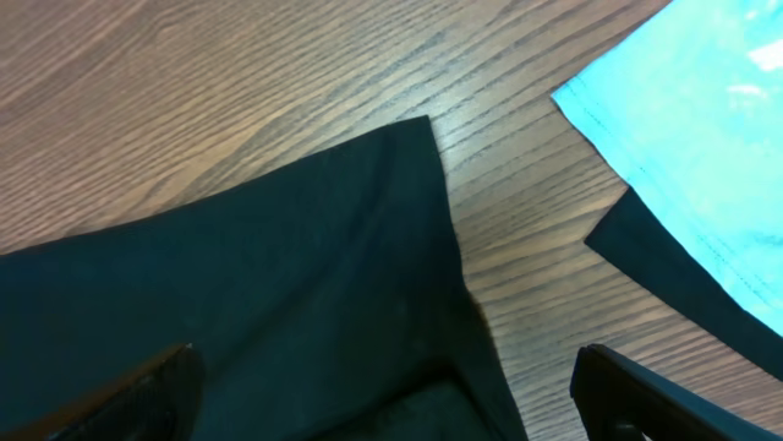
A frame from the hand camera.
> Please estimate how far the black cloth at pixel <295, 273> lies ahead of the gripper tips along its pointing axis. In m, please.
Around 0.133 metres to go.
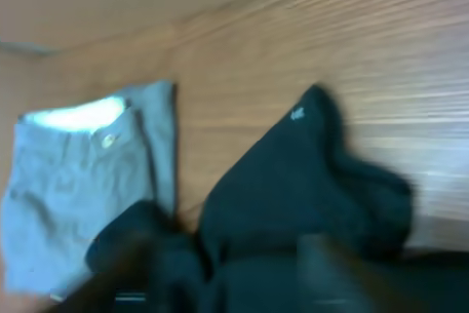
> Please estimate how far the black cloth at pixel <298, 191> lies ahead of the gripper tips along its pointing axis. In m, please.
Around 0.182 metres to go.
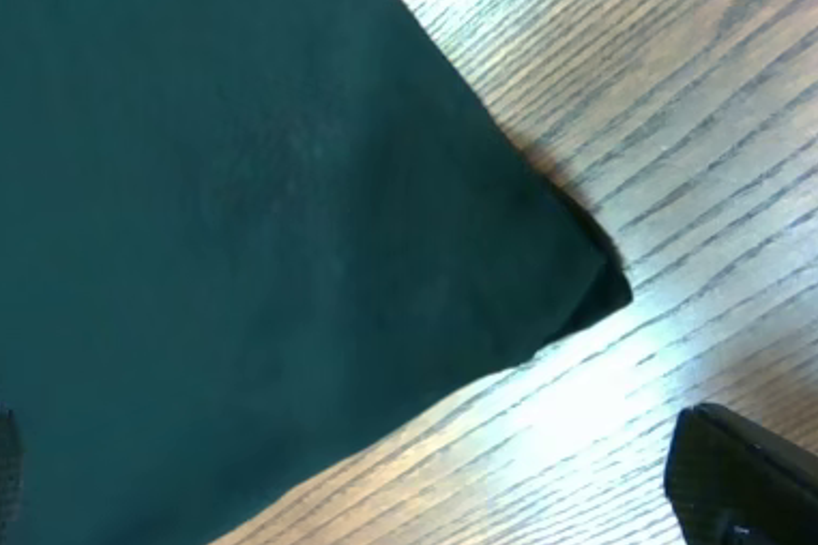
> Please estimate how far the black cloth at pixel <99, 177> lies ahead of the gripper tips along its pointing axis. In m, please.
Around 0.159 metres to go.
